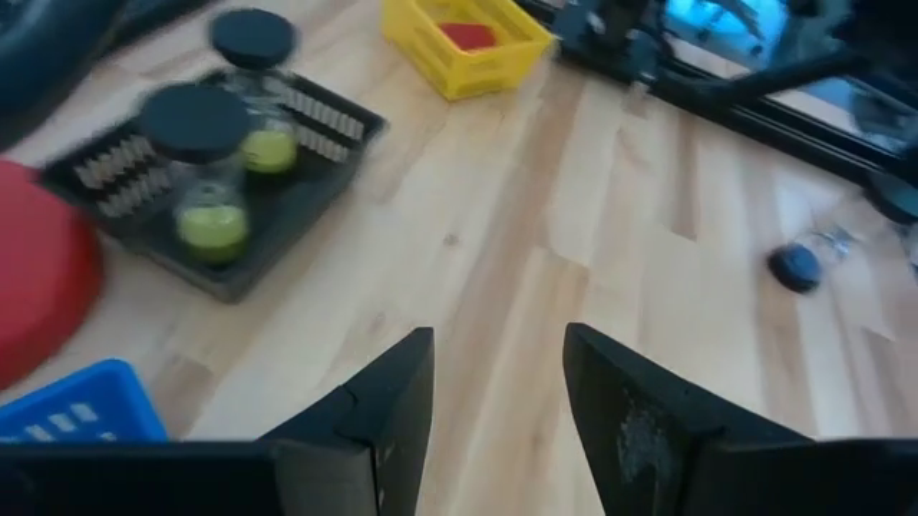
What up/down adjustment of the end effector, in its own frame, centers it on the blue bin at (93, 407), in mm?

Down: 61 mm.

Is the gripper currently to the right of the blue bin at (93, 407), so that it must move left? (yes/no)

Yes.

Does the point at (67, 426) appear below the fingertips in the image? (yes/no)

Yes.

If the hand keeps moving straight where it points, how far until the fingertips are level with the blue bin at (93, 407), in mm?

55 mm.

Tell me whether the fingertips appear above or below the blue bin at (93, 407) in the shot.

Above.

